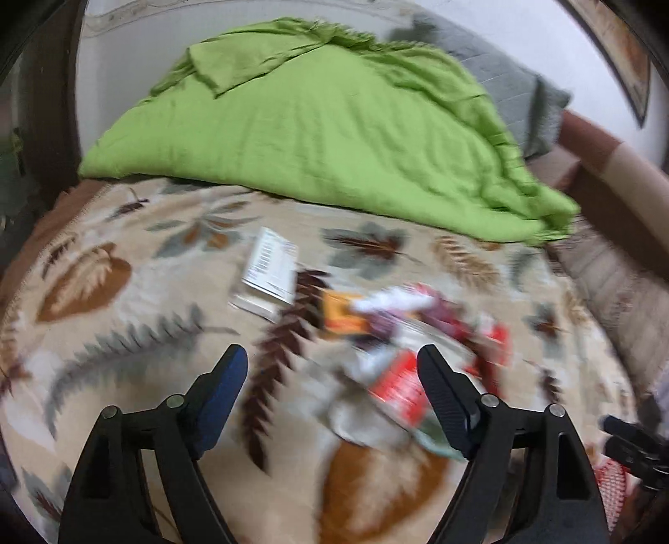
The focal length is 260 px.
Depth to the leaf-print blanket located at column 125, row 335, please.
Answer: 19cm
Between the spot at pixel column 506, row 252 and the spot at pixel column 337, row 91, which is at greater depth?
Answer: The spot at pixel column 506, row 252
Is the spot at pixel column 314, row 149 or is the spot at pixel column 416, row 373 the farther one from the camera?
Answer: The spot at pixel column 314, row 149
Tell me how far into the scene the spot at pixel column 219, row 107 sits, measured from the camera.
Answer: 36cm
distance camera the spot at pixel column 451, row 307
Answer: 33cm
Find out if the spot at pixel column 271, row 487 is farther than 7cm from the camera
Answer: Yes
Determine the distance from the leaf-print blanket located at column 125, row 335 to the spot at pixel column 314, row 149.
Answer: 40cm
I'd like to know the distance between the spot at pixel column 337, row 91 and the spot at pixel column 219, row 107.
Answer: 23cm
